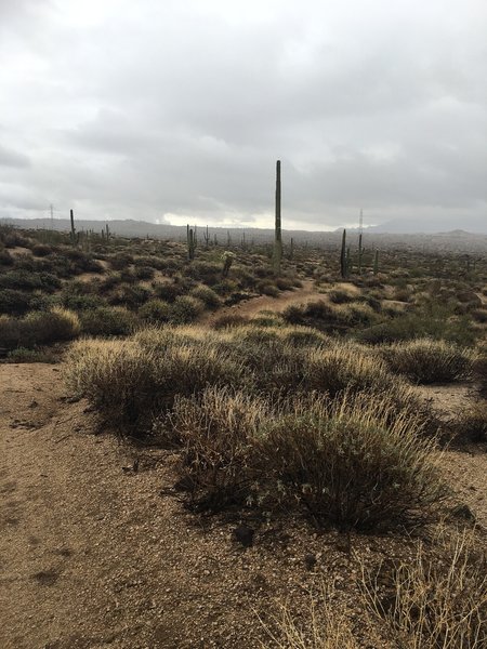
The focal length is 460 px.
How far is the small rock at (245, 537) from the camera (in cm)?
369.5
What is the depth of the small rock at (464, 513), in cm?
406.6
